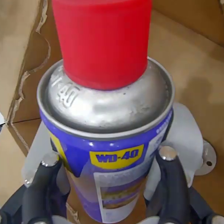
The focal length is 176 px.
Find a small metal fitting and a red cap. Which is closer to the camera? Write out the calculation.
Small metal fitting: at (208, 158), depth ≈ 22.7 cm
Red cap: at (101, 34), depth ≈ 5.5 cm
Comparison: 5.5 < 22.7
Closer: red cap
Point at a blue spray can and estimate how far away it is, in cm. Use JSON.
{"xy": [111, 134], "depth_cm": 6.6}
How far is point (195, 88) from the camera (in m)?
0.23
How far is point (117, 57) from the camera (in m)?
0.06
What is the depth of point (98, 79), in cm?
6.6
